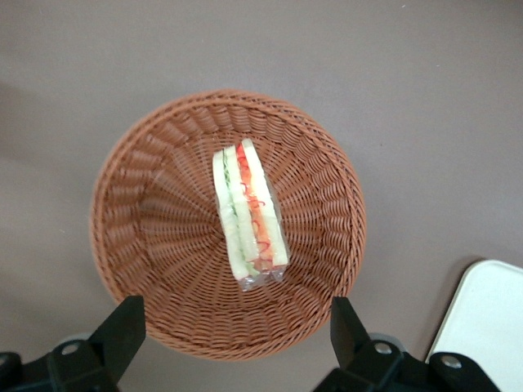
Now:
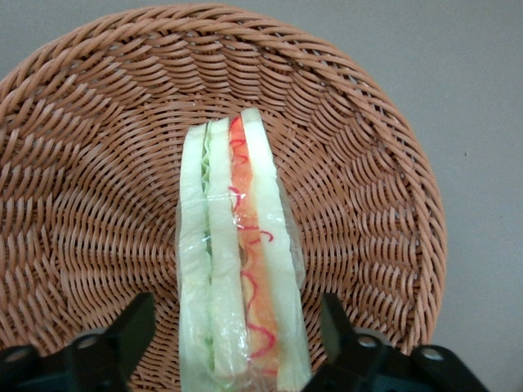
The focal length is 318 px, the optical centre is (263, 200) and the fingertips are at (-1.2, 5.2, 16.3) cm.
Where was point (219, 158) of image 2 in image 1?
[233, 168]
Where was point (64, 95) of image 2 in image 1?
[145, 145]
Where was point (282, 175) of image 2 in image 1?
[269, 172]
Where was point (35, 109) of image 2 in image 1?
[131, 155]
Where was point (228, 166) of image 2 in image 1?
[238, 172]
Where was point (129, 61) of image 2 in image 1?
[178, 123]
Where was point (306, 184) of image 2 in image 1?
[285, 176]
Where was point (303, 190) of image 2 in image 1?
[283, 180]
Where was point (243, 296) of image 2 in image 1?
[254, 230]
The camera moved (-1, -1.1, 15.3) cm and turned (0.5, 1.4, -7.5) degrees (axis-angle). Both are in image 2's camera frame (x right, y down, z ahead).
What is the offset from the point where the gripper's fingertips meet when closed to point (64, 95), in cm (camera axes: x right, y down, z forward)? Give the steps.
In image 1: (145, 145)
Lens distortion: small
With the camera's turn undone = (145, 145) rotated by (-0.5, -1.4, 7.5) degrees = (144, 132)
Disparity in x = 144 - 64 = 80 px
Pixels from centre = 144 - 263 = -119 px
Depth = (focal length × move right - pixels from centre × move ahead) / disparity = (318 × (-1) - (-119) × 15.3) / 80 = (-318 - (-1820.7)) / 80 = 1502.7 / 80 = 18.8 cm
Right of the camera ≈ -11.9 cm
Down from the camera ≈ -6.3 cm
From the fingertips = (right, down, depth) - fingertips = (-11.9, -6.3, 18.8) - (-1.2, 5.2, 16.3) = (-10.7, -11.5, 2.5) cm
Would the fingertips close on that exact spot? no
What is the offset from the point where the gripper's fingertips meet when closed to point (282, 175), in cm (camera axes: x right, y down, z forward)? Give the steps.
In image 1: (269, 172)
Lens distortion: small
With the camera's turn undone = (269, 172) rotated by (-0.5, -1.4, 7.5) degrees = (265, 175)
Disparity in x = 265 - 282 = -17 px
Pixels from centre = 265 - 263 = 2 px
Depth = (focal length × move right - pixels from centre × move ahead) / disparity = (318 × (-1) - 2 × 15.3) / (-17) = (-318 - 30.6) / (-17) = -348.6 / (-17) = 20.5 cm
Right of the camera = (x - centre x) × depth / focal length = (282 - 263) × 20.5 / 318 = 1.2 cm
Down from the camera = (y - centre y) × depth / focal length = (175 - 200) × 20.5 / 318 = -1.6 cm
From the fingertips = (right, down, depth) - fingertips = (1.2, -1.6, 20.5) - (-1.2, 5.2, 16.3) = (2.4, -6.8, 4.2) cm
Would the fingertips close on that exact spot? no
